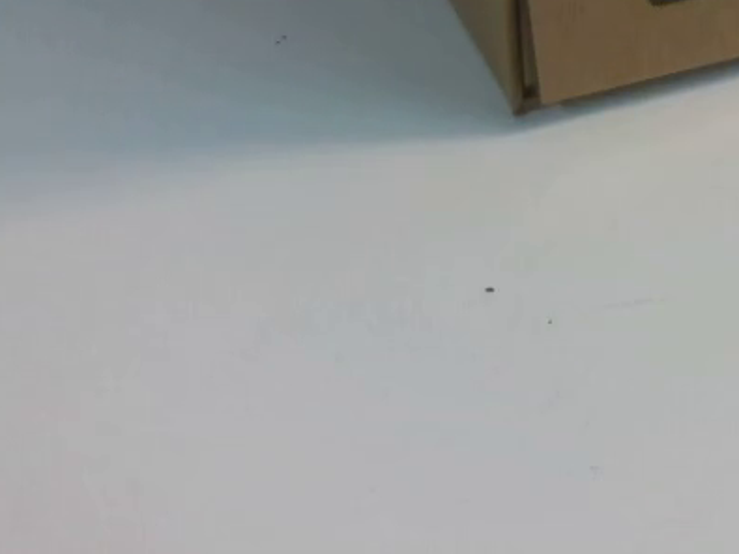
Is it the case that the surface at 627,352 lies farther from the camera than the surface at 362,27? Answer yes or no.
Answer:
no
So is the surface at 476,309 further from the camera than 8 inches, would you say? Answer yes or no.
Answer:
yes
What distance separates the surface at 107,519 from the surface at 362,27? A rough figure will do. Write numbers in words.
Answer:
twelve inches
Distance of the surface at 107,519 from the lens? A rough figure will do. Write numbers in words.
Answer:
thirteen inches
